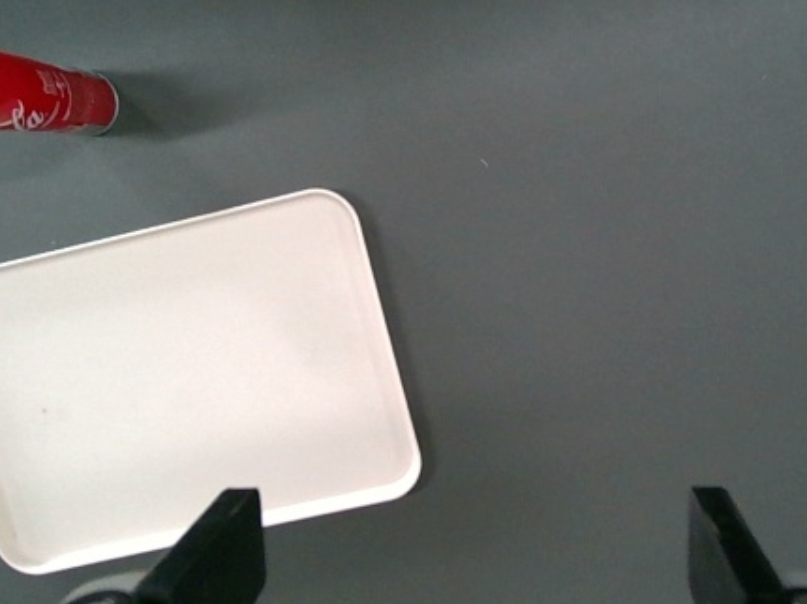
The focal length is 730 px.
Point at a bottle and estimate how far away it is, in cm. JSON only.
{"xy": [8, 96], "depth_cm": 47.1}
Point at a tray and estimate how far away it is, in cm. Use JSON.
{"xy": [167, 362], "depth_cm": 60.5}
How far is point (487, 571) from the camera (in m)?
0.626
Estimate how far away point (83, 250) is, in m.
0.595
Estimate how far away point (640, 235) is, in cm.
59.1
